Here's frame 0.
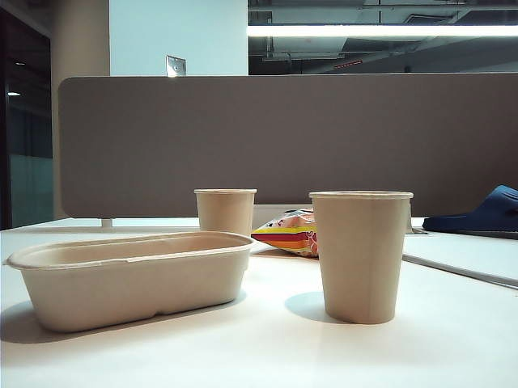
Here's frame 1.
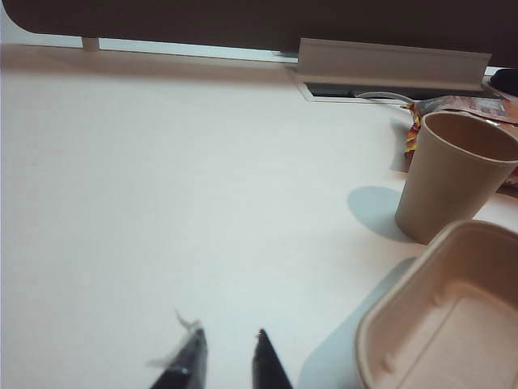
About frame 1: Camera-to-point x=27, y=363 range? 0.193m
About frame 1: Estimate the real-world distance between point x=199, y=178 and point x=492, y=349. 0.260m
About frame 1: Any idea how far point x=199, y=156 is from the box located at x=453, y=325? 0.261m
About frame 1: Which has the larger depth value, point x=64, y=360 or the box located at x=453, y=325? the box located at x=453, y=325
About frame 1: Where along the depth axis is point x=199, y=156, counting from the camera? 0.371m
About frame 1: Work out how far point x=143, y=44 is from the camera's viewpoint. 0.590m
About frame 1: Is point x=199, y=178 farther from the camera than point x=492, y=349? yes
